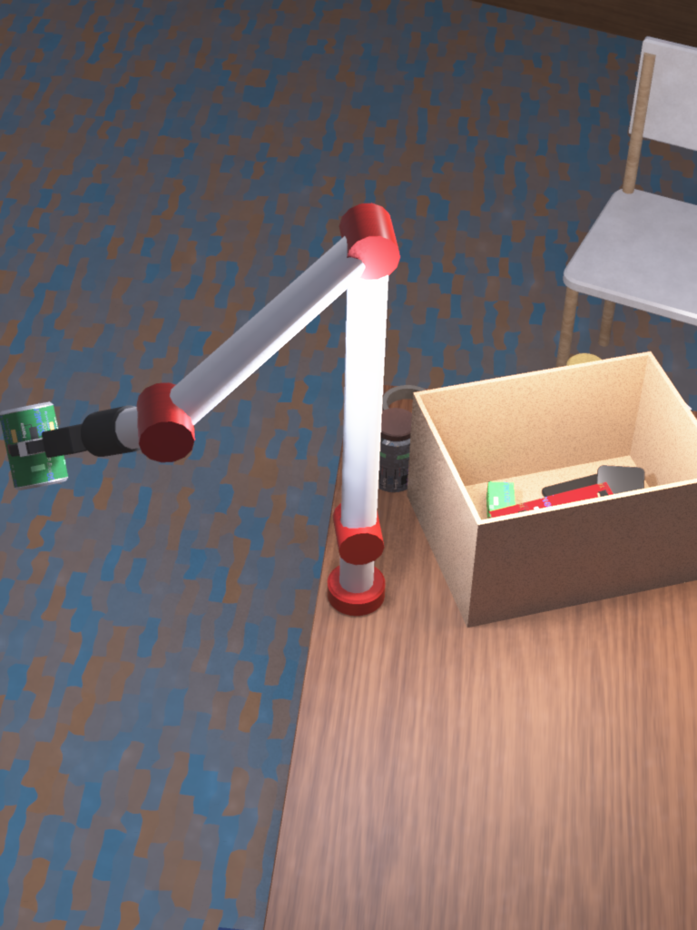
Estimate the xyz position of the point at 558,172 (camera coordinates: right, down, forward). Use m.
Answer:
(0.613, -0.853, 4.807)

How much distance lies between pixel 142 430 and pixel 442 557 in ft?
2.345

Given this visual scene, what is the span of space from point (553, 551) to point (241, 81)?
10.138ft

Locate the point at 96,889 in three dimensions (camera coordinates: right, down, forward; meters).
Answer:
(-0.460, 0.775, 3.010)

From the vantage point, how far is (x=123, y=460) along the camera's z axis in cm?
385.8

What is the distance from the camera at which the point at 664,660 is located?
96.67 inches

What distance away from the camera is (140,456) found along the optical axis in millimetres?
3870

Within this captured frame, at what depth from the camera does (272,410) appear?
4002 millimetres

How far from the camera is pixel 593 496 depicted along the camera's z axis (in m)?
2.616

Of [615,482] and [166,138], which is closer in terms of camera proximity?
[615,482]

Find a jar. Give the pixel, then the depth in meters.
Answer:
(394, 450), 2.637 meters

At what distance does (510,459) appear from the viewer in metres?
2.707

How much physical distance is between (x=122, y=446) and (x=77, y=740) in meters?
1.338

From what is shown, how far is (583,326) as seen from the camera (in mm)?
4271

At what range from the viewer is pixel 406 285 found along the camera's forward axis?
438.5cm

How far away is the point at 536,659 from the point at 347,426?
1.558 feet

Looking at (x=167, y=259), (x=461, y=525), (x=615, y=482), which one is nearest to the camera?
(x=461, y=525)

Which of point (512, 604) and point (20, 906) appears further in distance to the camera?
point (20, 906)
